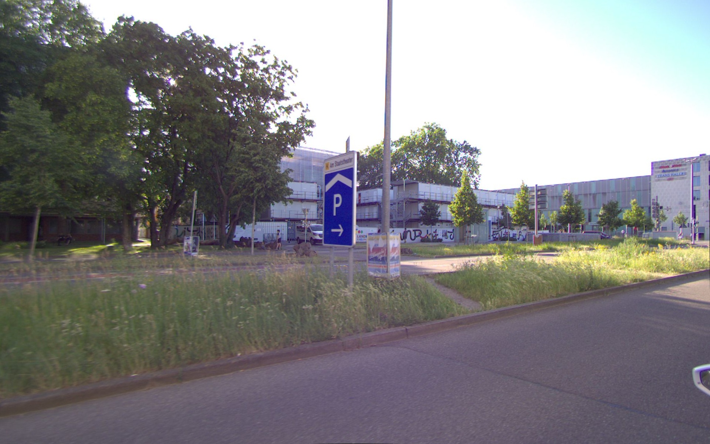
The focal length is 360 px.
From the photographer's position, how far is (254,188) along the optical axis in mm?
20023

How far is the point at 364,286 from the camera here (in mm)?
6568

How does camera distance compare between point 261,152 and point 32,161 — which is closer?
point 32,161

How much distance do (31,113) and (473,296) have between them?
19.2m

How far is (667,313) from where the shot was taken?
622 centimetres

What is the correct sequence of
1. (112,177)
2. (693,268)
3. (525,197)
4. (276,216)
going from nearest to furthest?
(693,268) < (112,177) < (525,197) < (276,216)

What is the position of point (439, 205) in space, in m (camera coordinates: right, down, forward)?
(13.05, -2.89, 57.91)

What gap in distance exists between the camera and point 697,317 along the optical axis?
5.93 meters

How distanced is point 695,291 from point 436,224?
47353mm

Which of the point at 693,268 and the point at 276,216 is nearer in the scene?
the point at 693,268

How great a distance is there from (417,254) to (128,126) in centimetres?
1820

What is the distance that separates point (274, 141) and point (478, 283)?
20064 mm

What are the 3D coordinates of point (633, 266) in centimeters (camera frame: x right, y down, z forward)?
(884, 131, 1169)

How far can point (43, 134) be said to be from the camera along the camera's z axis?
15838mm

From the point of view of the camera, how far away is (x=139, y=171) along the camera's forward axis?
2144 cm

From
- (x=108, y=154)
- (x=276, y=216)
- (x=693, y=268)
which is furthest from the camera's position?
(x=276, y=216)

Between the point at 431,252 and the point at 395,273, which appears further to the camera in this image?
the point at 431,252

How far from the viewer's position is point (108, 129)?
19.5m

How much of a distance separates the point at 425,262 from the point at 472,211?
16.5 meters

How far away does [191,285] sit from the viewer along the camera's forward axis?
568 cm

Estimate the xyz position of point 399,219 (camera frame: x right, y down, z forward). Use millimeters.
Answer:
(6415, -715, 56162)

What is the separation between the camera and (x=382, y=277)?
702 centimetres

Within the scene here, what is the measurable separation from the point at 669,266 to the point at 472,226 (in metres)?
35.3
